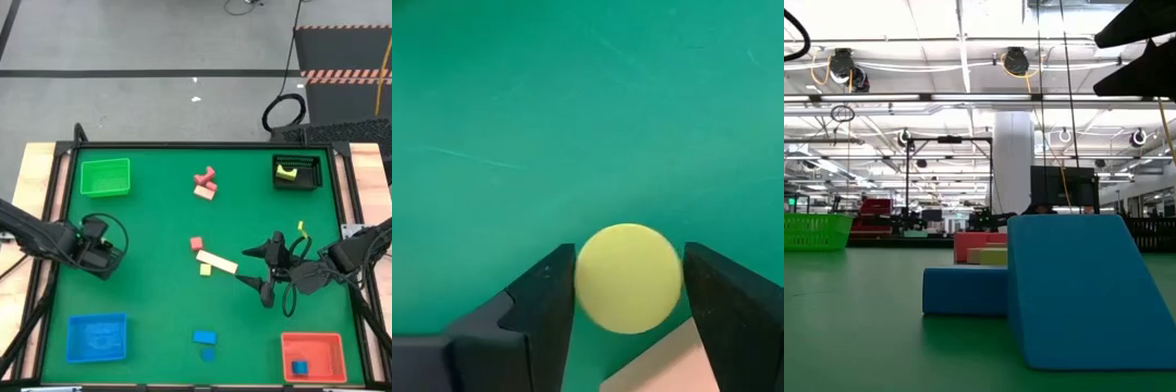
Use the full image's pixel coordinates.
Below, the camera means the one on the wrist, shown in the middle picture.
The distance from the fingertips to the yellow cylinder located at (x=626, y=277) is 0.006 m.
